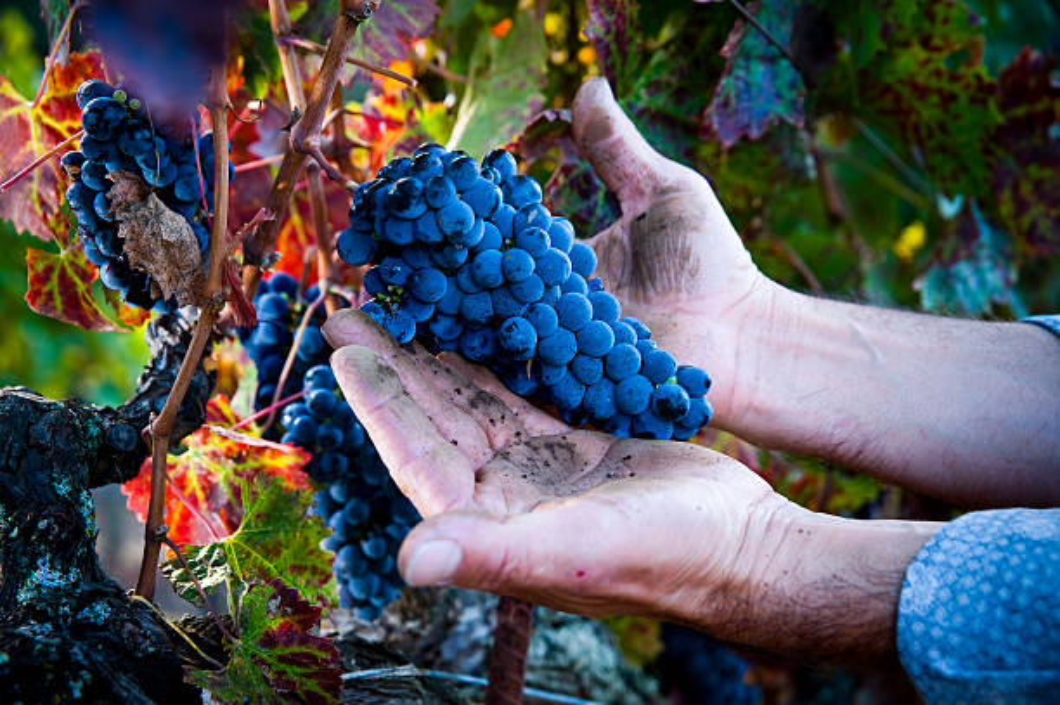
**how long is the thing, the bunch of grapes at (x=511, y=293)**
15.2cm

